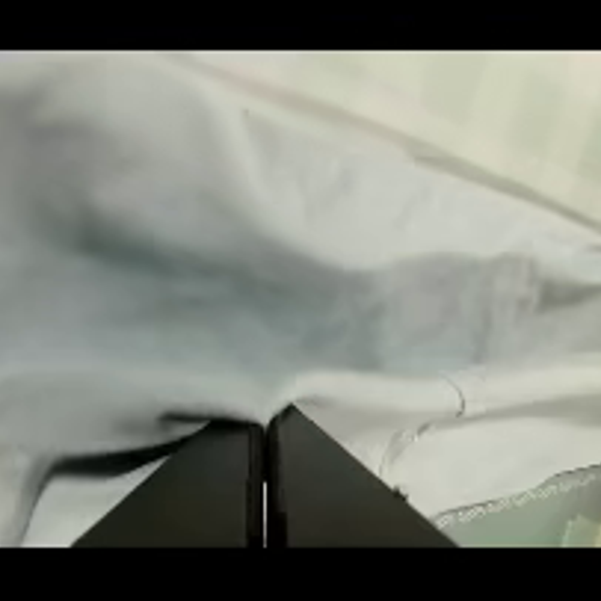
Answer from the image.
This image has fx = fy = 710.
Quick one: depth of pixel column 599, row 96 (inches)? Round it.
approximately 16 in
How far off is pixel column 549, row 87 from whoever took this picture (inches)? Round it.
approximately 15 in
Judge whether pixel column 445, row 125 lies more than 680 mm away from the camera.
no
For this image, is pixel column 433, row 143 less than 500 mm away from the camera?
yes
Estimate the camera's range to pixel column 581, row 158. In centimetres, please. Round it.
approximately 41 cm
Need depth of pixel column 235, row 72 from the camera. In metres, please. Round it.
approximately 0.24 m
